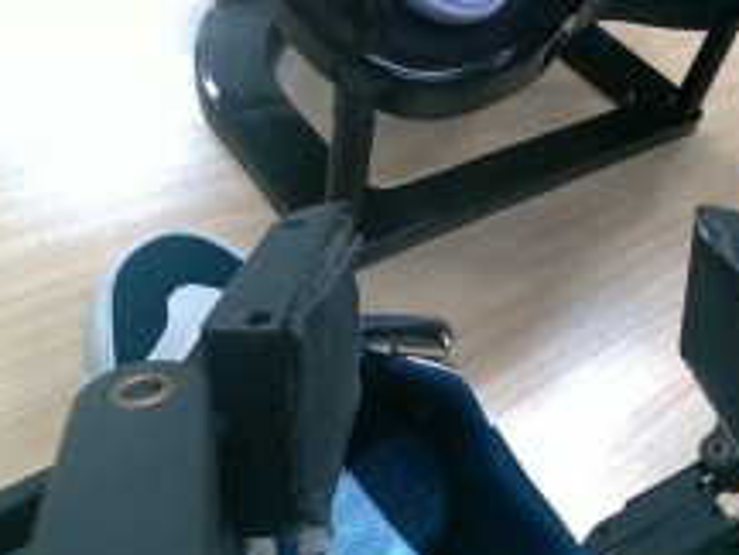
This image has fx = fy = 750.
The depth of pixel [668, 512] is 6.9 in.
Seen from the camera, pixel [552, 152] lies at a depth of 15.3 in.
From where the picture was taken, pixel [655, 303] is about 13.4 in away.
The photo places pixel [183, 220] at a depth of 13.4 in.
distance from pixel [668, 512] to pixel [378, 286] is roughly 6.9 in
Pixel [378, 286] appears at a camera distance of 12.9 in.
